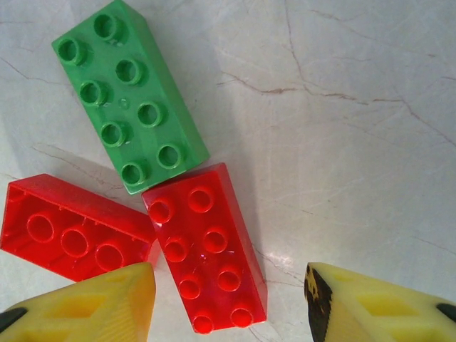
If a hook dragged the overturned red brick at (74, 227) horizontally until it reached the nearer side edge of the picture, would it move left or right?
Answer:
Left.
If pixels are streamed from the bottom row upward, does the overturned red brick at (74, 227) arrive before the green brick at (129, 97)?
Answer:
Yes.
Should a person facing the camera turn right to look at the green brick at (129, 97)?
Answer:
Yes.
Would the test x < width / 2 evaluate to true for the overturned red brick at (74, 227)?
Answer:
Yes.
Which way should the green brick at (129, 97) slide to get closer to the centre of the photo, left or right?
Answer:
Right.
If the picture loses rows of pixels from its top, does the overturned red brick at (74, 227) outlast the green brick at (129, 97)?
Answer:
Yes.
